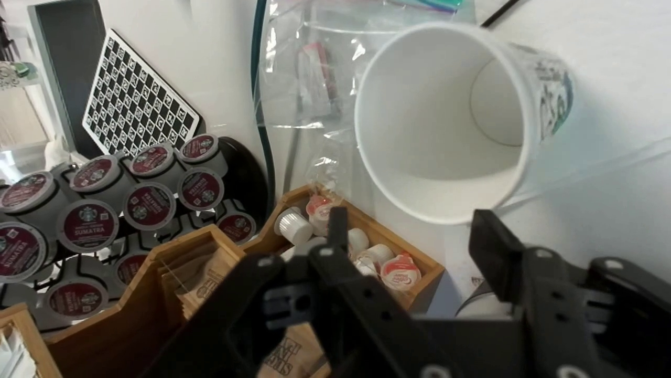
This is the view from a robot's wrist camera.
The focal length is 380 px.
Q: Pixel x=417, y=223 vs pixel x=58, y=65: is the first one nearer the camera?
A: Yes.
Q: depth of pixel x=63, y=218
Report lengths in mm. Number only.
A: 357
Q: Depth estimate for pixel x=389, y=298, please. Report lengths in mm. Number only.
A: 94
